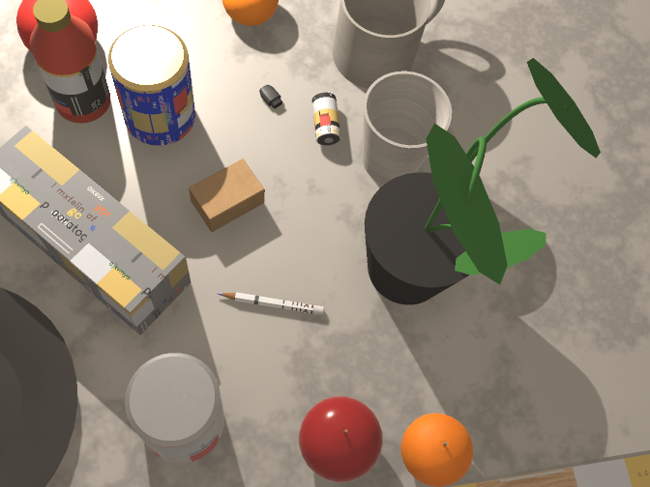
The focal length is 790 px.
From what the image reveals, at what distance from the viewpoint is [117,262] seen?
0.696 metres

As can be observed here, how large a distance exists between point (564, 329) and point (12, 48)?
64.9 cm

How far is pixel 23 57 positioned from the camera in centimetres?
84.8

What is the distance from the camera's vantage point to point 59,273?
760 mm

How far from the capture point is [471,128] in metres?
0.863

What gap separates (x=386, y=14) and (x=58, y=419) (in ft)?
1.793

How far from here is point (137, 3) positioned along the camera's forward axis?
2.912 ft

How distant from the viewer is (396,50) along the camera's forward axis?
0.809 m

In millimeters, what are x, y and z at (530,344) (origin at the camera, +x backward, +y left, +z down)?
(-774, -200, 98)

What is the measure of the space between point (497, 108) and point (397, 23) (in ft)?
0.486

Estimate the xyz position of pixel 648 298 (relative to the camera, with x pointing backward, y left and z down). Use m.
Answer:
(-0.804, -0.326, 0.055)

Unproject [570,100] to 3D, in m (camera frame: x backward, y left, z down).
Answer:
(-0.463, -0.143, -0.084)

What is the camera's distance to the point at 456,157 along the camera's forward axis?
42.0 centimetres

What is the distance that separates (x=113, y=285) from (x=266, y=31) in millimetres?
360

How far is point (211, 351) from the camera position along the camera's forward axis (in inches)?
29.29

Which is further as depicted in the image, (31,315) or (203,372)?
(31,315)

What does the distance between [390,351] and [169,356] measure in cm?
22.8

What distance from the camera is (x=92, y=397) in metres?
0.718

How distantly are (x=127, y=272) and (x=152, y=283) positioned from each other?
0.024 meters
